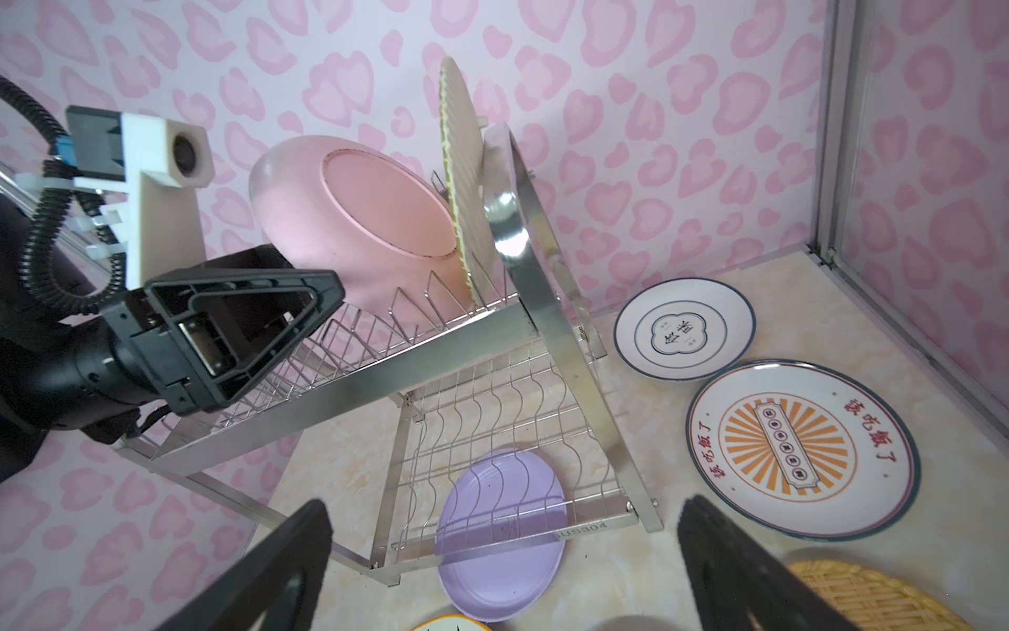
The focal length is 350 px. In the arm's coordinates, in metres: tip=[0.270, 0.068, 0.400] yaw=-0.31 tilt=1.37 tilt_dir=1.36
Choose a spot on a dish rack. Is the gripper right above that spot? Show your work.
Dish rack: at (414, 360)
Spot straight below the gripper: below the image
Gap right in the image: about -0.079 m
Gap up in the image: about 0.122 m
Image right, in the arm's axes = (cos(yaw), sin(yaw)) = (cos(-0.31), sin(-0.31)) = (0.952, -0.305)
Image up, in the arm's axes = (-sin(yaw), cos(yaw)) = (0.305, 0.952)
Move = gap right * image right + gap up * image up = -0.079 * (0.952, -0.305) + 0.122 * (0.305, 0.952) = (-0.038, 0.140) m
New position = tip + move = (0.270, 0.068) + (-0.038, 0.140) = (0.232, 0.208) m
Length of the move = sqrt((-0.038)^2 + 0.140^2) = 0.145 m
Lined up (within 0.02 m)? 0.145 >= 0.02, so no
